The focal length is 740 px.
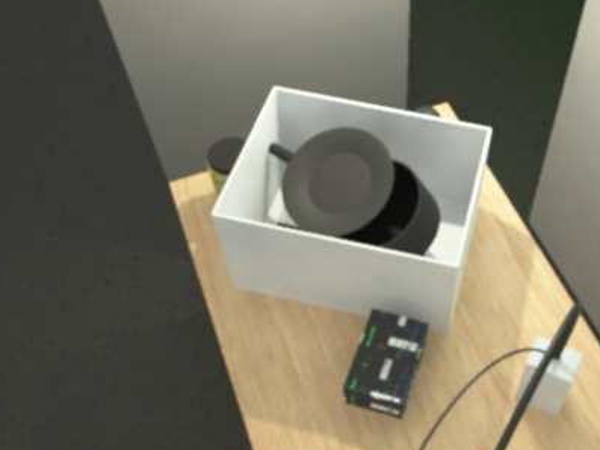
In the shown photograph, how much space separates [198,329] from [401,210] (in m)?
0.911

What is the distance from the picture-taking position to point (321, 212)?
50.87 inches

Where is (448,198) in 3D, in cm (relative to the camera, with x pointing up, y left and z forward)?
(5.3, -29.4, 146.2)

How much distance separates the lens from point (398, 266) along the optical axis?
1166 millimetres

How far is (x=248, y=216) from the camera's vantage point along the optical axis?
1377 millimetres

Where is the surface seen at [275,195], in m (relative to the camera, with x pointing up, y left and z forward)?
(0.058, 0.046, 1.506)

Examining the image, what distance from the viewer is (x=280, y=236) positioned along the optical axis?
1.205m

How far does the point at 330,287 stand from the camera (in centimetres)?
128.7

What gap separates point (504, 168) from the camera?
2.295 meters

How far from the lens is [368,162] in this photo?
4.232 ft

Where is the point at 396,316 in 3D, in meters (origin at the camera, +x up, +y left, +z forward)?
(-0.155, -0.163, 1.250)

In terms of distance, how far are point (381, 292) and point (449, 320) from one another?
0.129m

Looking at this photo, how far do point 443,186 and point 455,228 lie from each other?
0.286 ft

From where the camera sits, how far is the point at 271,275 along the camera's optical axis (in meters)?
1.317

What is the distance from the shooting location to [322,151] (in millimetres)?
1329
